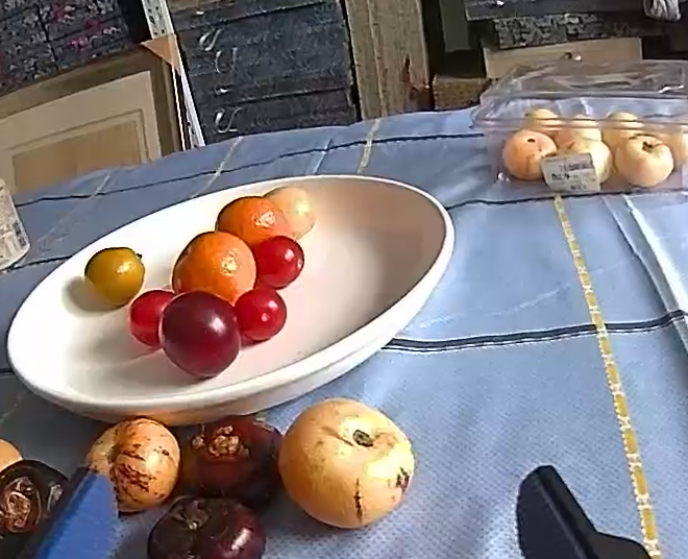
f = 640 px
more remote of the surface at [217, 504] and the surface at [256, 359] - The surface at [256, 359]
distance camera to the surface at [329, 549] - 8.4in
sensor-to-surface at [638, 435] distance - 9.0in
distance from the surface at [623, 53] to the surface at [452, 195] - 39.4in
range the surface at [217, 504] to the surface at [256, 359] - 4.3in
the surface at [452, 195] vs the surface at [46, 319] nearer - The surface at [46, 319]
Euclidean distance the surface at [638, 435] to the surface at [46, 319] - 12.9in
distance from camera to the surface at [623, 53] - 47.8in
